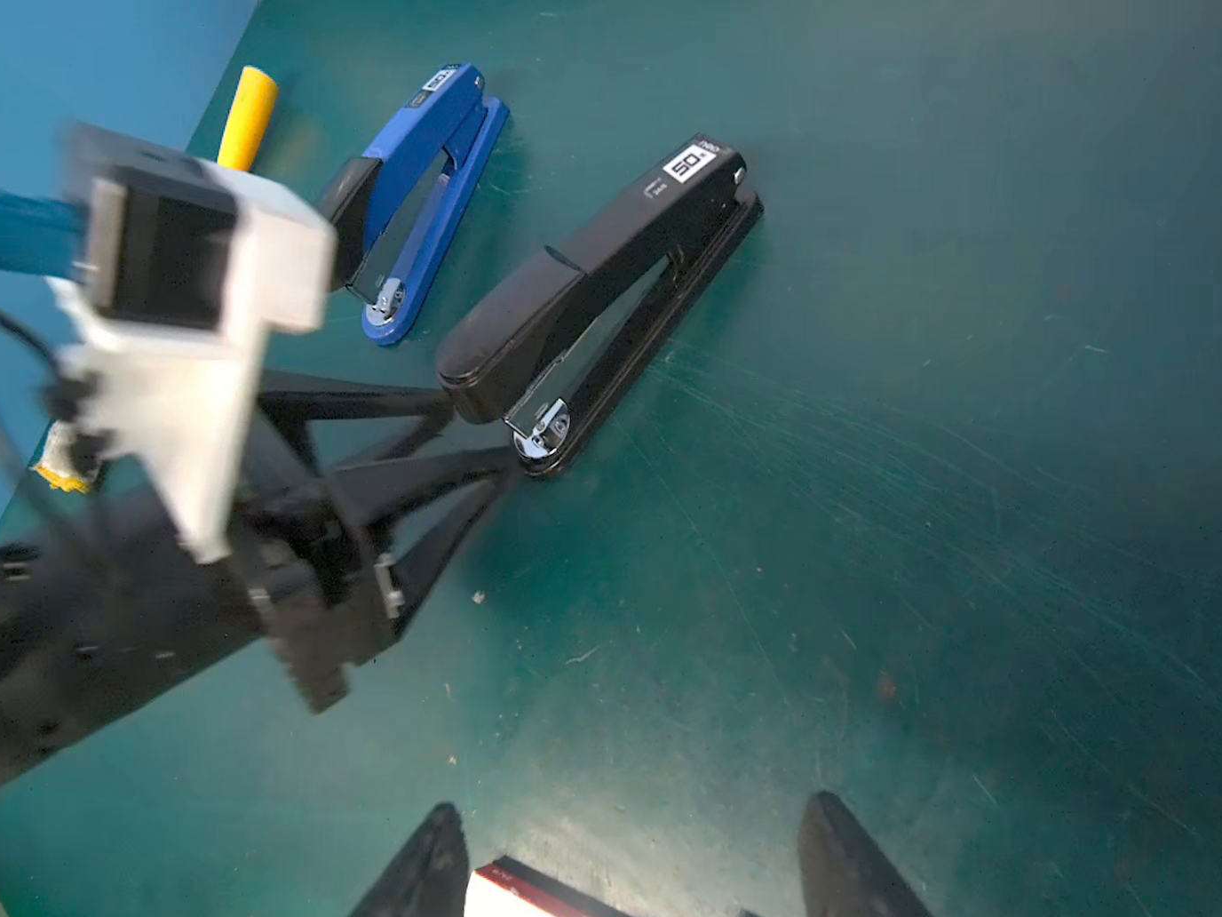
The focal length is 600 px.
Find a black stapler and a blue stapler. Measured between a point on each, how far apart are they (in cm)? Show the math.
Black stapler: at (678, 219), depth ≈ 23.8 cm
Blue stapler: at (394, 202), depth ≈ 31.7 cm
Difference across the image ≈ 14.9 cm
Depth difference = 31.7 - 23.8 = 7.9 cm
Total distance = sqrt(difference across the image^2 + depth difference^2) = sqrt(14.9^2 + 7.9^2) = 16.9 cm
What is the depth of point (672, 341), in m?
0.262
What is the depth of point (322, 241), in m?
0.146
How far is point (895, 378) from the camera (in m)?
0.217
